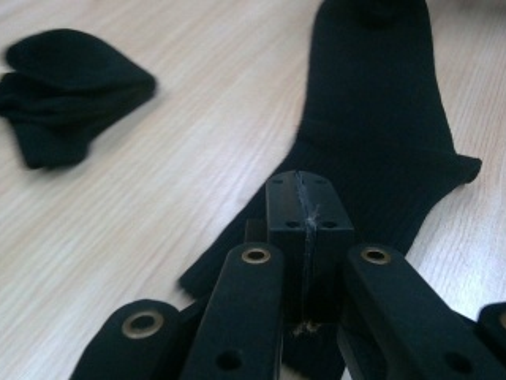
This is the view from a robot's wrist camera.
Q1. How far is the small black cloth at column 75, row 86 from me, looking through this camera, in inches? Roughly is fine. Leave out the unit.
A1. 7

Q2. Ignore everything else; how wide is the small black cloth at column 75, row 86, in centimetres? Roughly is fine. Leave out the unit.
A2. 7

